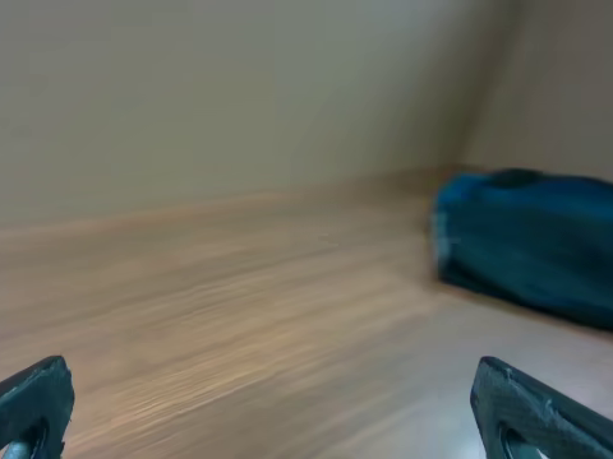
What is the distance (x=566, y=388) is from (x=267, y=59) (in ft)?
1.82

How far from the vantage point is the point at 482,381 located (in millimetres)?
94

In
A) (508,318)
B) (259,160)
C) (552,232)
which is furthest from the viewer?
(259,160)

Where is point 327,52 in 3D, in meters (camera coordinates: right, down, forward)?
(0.033, -0.292, 0.688)

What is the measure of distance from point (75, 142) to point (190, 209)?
0.617 ft

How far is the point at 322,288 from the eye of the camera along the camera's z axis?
0.48 metres

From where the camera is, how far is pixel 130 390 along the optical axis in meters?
0.32

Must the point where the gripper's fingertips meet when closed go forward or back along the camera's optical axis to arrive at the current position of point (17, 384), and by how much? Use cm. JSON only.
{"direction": "back", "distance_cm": 2.2}

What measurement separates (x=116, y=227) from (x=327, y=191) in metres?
0.38

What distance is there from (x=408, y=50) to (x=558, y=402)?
2.670 feet

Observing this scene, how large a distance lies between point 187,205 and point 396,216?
342 millimetres

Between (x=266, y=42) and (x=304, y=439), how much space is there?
1.768 feet

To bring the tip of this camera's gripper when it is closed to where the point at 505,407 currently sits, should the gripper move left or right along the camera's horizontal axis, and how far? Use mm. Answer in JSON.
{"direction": "right", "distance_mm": 48}

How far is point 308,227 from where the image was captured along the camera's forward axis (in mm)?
628

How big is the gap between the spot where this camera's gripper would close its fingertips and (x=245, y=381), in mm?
267

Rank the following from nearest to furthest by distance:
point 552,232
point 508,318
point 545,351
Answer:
point 545,351, point 508,318, point 552,232

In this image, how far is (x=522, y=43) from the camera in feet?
3.00

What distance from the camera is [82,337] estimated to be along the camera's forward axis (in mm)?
363

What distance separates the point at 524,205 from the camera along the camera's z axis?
68.3cm

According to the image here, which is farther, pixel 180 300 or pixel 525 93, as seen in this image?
pixel 525 93

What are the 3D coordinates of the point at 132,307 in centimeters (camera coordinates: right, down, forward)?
(-17.8, 8.0, 40.9)

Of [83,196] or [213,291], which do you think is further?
[83,196]

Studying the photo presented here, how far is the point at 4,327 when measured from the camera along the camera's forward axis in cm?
36.2

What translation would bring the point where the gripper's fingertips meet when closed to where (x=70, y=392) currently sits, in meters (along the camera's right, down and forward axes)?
(-0.047, 0.004, -0.002)

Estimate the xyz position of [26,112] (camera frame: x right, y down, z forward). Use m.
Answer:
(-0.338, -0.141, 0.472)

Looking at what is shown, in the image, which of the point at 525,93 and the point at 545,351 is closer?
the point at 545,351

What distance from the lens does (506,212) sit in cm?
66.4
